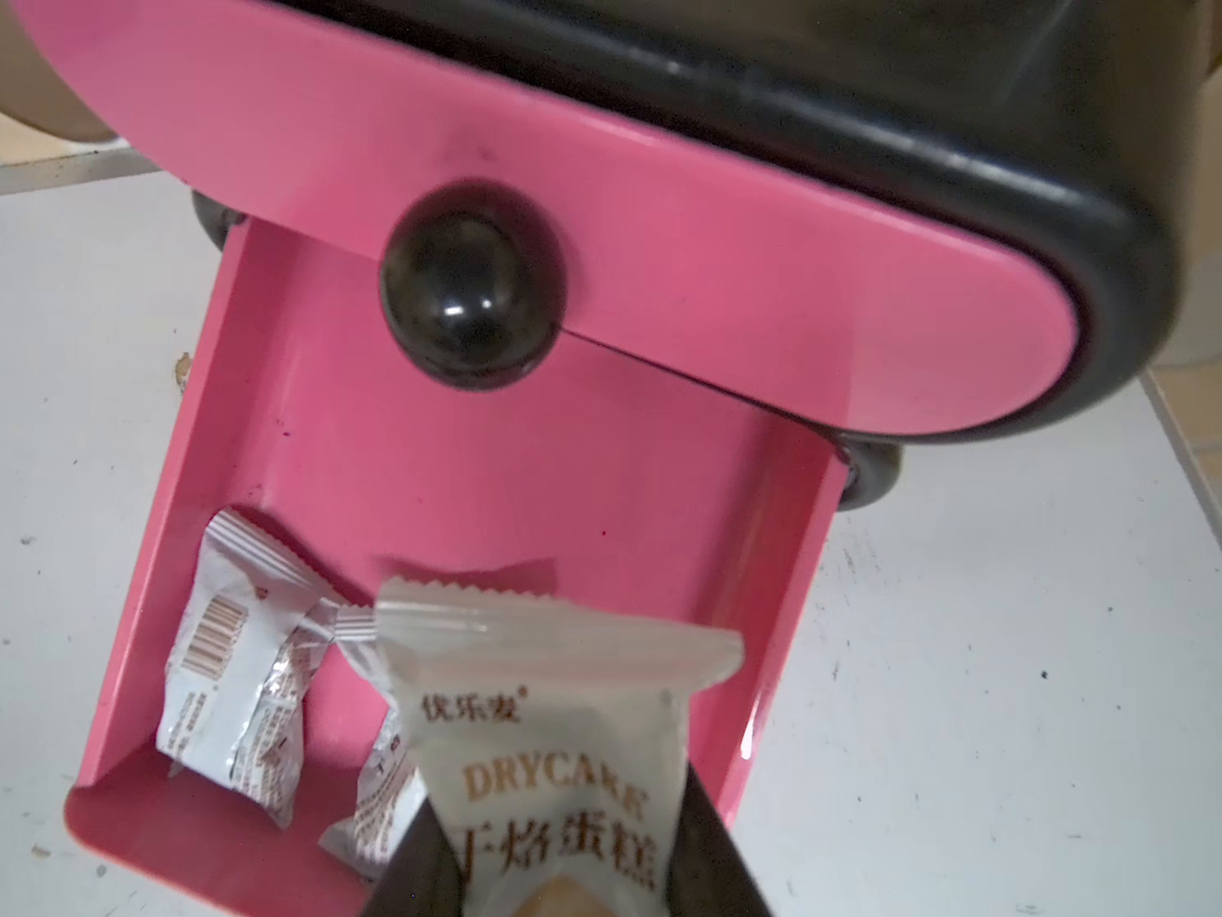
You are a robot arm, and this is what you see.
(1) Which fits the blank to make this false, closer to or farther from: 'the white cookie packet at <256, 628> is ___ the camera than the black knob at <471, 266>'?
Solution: closer to
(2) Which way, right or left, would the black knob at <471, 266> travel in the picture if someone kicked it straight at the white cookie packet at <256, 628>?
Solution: left
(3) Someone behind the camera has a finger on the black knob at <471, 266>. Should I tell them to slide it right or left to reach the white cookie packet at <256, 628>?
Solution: left
